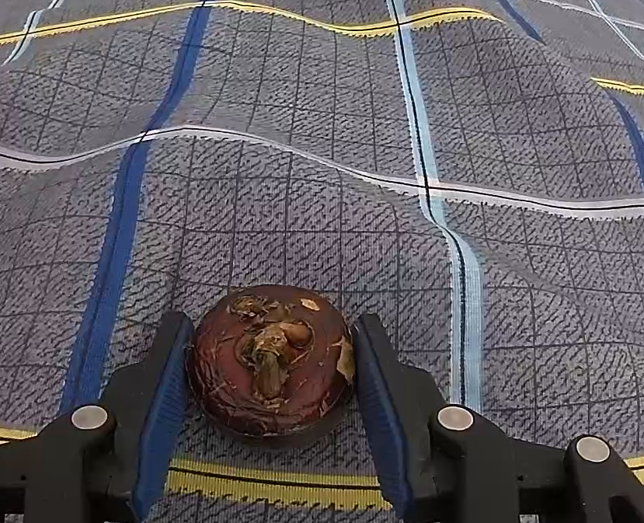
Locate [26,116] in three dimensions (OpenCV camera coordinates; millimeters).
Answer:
(-125, -59, 168)

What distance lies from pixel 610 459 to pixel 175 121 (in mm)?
178

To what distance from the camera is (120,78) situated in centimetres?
18.9

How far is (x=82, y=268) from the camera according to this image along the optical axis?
0.13 meters

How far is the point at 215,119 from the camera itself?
0.18 metres

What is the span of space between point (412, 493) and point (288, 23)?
0.22m

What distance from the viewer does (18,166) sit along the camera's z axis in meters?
0.16

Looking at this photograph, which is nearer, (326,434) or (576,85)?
(326,434)

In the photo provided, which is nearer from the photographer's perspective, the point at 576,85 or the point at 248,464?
the point at 248,464

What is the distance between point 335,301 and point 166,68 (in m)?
0.14

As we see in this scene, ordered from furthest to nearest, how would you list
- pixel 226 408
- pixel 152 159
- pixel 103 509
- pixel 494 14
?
pixel 494 14, pixel 152 159, pixel 226 408, pixel 103 509

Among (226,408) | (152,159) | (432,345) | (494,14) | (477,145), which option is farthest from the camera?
(494,14)

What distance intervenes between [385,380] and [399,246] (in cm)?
5.6

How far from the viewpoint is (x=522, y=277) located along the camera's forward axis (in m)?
0.14

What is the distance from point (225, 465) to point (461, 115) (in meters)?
0.16

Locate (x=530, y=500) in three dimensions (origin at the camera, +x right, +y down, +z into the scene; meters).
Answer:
(0.037, 0.042, 0.070)

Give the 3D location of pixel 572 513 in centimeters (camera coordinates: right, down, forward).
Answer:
(4.2, 4.2, 6.3)

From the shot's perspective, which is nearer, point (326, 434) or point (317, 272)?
point (326, 434)

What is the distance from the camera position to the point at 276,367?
103 millimetres

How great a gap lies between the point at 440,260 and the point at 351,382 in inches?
1.99

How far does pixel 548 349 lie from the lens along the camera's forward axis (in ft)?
0.42

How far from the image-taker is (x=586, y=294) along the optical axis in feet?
0.47

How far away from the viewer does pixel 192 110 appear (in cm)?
18.0
